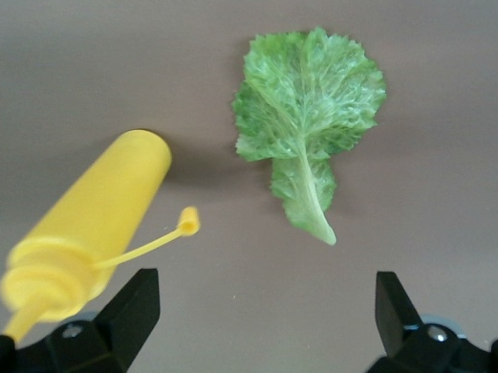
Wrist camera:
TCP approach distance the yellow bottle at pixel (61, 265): 1.1 cm.
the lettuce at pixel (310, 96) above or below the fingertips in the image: Above.
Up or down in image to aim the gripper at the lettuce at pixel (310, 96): Up.
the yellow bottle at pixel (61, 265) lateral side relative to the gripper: Left.
